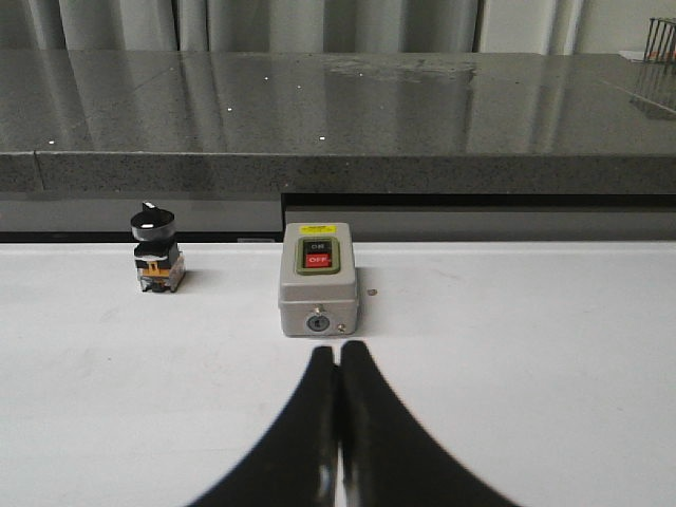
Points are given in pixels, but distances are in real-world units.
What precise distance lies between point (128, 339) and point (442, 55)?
814 millimetres

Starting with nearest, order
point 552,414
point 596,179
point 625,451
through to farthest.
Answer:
point 625,451, point 552,414, point 596,179

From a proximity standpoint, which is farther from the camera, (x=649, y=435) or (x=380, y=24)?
(x=380, y=24)

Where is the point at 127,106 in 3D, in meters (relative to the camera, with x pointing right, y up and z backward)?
(-0.254, 0.165, -0.641)

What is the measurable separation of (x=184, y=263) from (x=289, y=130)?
6.98 inches

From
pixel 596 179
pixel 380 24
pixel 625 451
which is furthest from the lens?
pixel 380 24

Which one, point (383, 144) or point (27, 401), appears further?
point (383, 144)

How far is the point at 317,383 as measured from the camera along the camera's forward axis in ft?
0.302

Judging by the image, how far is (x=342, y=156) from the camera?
1.580ft

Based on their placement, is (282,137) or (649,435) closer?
(649,435)

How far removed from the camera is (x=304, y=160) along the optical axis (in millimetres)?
483

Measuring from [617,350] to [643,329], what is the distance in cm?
4.1

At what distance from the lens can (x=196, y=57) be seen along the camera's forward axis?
0.959 m

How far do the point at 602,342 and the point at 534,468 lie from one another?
0.142m

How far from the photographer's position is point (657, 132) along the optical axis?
1.779 ft

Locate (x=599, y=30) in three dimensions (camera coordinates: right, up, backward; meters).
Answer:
(0.515, 0.411, -1.020)

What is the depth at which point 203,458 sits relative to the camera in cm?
30.3

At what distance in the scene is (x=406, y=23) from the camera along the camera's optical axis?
1069 millimetres

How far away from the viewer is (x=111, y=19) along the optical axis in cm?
105.5

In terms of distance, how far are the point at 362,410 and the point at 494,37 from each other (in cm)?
110.4

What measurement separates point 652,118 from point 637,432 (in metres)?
0.408

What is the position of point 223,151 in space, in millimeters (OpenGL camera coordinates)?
(-104, 84, -489)

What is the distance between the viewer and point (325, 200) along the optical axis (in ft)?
1.722
